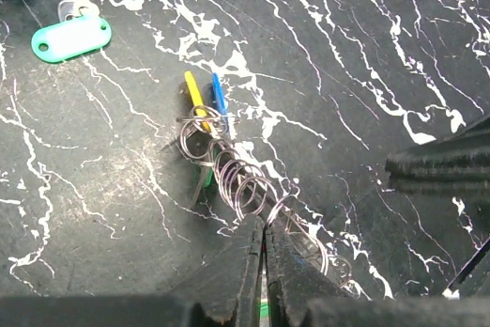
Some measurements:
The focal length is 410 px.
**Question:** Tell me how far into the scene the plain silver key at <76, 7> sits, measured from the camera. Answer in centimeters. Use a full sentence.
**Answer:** The plain silver key at <76, 7> sits 26.5 cm from the camera.

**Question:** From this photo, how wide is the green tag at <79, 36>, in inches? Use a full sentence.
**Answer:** The breadth of the green tag at <79, 36> is about 0.9 in.

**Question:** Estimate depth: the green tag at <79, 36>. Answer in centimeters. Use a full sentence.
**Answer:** The estimated depth of the green tag at <79, 36> from the camera is 26.0 cm.

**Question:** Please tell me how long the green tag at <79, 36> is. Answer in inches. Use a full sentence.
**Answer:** Judging from the image, the green tag at <79, 36> is about 1.9 in long.

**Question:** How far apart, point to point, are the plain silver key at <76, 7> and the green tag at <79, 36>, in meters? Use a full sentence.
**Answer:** As the crow flies, the plain silver key at <76, 7> to the green tag at <79, 36> is 0.022 m.

